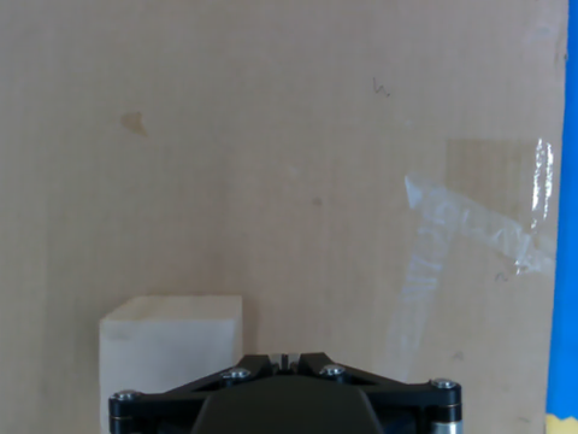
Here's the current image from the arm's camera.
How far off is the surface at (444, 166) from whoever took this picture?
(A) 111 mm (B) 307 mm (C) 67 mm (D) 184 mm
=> B
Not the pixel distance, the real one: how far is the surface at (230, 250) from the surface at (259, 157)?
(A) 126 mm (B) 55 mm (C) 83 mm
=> B
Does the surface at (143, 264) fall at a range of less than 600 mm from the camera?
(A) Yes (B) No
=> A
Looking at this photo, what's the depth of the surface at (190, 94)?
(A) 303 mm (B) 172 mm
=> A
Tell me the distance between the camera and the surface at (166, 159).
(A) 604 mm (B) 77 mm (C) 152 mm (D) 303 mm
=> D
